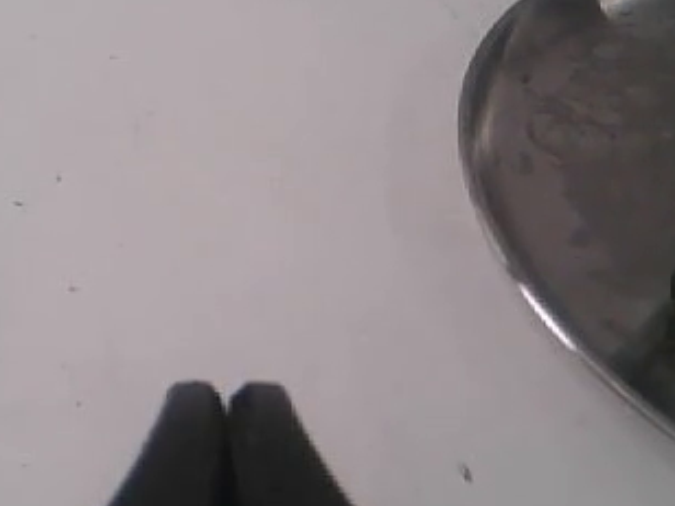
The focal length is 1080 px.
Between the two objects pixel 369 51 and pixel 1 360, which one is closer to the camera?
pixel 1 360

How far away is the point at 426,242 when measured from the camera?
0.905 ft

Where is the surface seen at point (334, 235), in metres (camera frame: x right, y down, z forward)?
(-0.001, -0.004, 0.272)

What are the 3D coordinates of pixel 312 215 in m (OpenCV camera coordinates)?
(-0.006, -0.009, 0.276)

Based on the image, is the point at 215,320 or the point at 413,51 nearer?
the point at 215,320

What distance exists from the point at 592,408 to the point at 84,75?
161 mm

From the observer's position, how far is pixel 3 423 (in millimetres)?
216

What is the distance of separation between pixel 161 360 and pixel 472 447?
0.224ft

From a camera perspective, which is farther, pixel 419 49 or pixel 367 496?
pixel 419 49

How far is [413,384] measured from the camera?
243 mm

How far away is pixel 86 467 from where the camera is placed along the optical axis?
21.3cm

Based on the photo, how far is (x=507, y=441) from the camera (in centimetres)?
23.7

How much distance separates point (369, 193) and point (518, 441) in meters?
0.078

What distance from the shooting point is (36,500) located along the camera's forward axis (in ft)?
0.677

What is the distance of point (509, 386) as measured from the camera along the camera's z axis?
24.8cm

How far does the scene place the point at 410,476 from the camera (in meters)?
0.226

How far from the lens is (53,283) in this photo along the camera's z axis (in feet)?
0.804

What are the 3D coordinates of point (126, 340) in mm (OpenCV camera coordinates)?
(-47, 20, 237)

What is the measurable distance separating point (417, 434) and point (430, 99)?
120 millimetres

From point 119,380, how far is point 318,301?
2.04 inches

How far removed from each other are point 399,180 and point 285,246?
0.042 m
